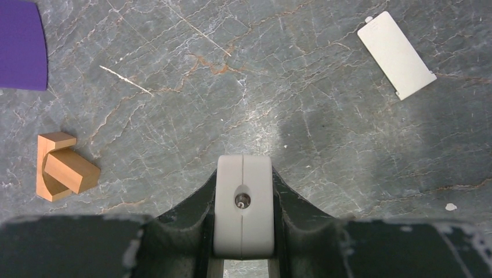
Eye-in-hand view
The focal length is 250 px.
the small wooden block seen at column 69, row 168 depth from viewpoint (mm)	265
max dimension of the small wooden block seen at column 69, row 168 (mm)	58
